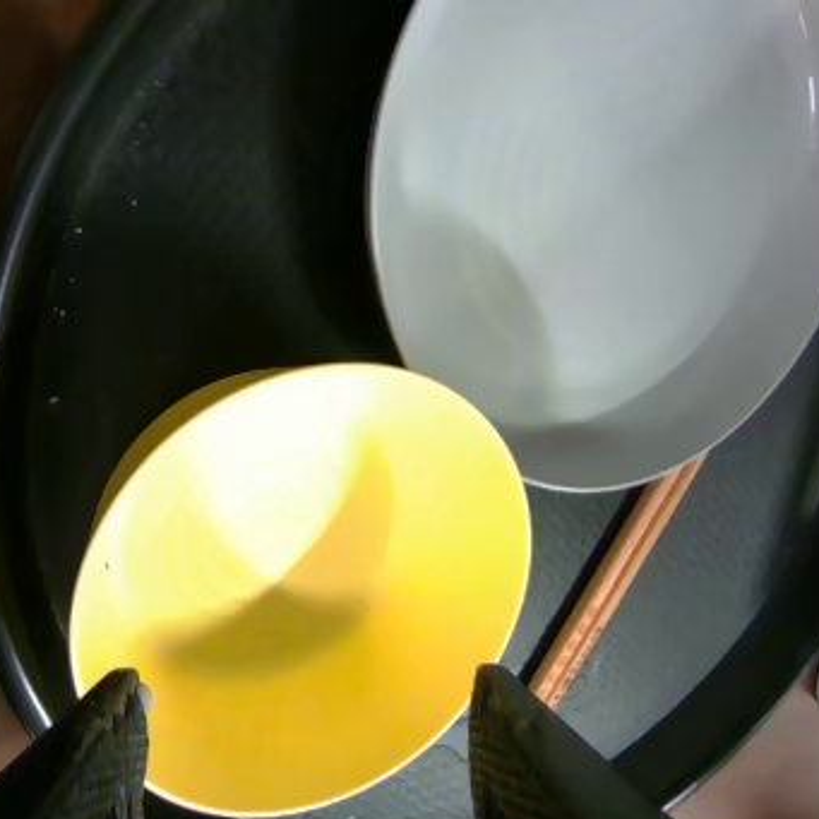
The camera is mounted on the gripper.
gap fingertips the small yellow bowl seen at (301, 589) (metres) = 0.14
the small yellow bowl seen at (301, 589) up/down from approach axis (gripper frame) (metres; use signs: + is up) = -0.07
